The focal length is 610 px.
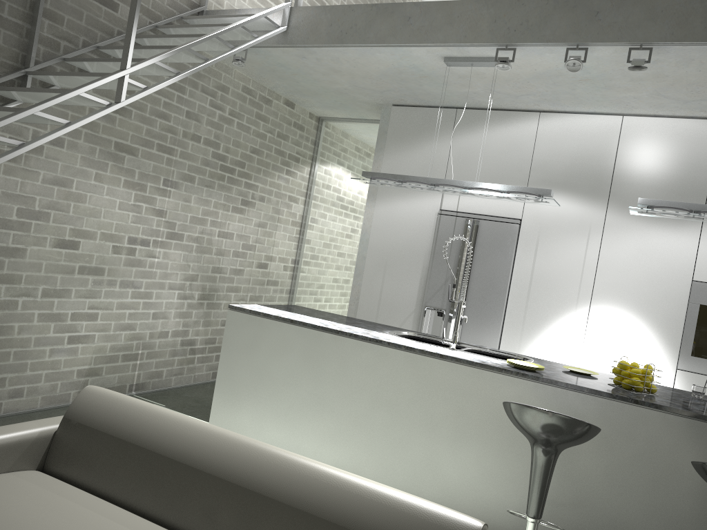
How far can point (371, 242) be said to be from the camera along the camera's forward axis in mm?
5990

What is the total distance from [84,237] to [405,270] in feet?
9.22

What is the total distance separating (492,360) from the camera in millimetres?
3722

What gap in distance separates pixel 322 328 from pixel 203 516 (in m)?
1.92

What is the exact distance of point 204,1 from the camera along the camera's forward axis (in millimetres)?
5126

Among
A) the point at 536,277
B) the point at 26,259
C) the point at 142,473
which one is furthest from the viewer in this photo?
the point at 536,277

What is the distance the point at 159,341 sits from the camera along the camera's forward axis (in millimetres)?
5353

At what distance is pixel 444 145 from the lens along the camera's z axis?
5.72m

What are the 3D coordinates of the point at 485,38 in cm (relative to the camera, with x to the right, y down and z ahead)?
(88, -150, 406)

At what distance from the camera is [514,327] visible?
5328 mm

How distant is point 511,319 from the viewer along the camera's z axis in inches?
210

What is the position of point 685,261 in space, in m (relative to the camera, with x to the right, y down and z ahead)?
(2.59, -0.02, 4.78)

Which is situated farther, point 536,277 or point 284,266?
point 284,266

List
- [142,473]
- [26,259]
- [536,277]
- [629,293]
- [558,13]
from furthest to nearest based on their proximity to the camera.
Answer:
1. [536,277]
2. [629,293]
3. [26,259]
4. [558,13]
5. [142,473]

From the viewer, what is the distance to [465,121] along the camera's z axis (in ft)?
18.5

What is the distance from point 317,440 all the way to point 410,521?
82.6 inches

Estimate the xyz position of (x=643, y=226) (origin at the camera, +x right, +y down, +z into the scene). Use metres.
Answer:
(2.34, -0.31, 4.93)

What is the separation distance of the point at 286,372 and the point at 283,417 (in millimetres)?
304

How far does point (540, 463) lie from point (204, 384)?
12.6 ft

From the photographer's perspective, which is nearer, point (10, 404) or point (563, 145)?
point (10, 404)

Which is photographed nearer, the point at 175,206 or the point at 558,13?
the point at 558,13

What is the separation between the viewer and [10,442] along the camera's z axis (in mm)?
2412

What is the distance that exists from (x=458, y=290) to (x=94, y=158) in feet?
10.4
